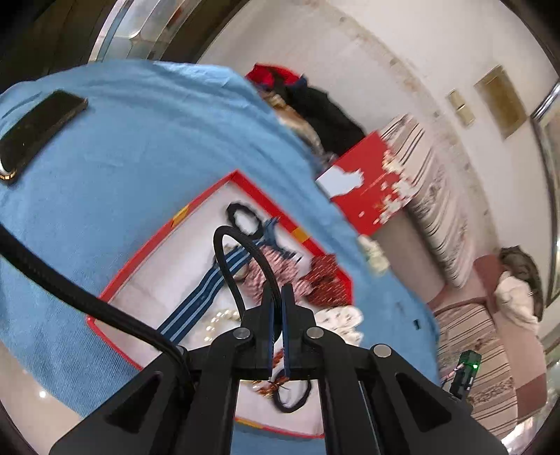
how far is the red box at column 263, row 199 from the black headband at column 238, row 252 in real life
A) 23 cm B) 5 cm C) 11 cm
C
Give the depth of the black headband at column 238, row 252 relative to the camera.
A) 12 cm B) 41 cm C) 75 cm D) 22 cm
D
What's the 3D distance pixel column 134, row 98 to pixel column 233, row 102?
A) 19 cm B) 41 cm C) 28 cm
C
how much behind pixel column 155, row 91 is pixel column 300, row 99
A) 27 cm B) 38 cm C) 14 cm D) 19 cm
B
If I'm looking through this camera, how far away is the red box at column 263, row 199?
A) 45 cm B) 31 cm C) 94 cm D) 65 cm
B
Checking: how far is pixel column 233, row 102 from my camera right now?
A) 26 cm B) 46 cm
B
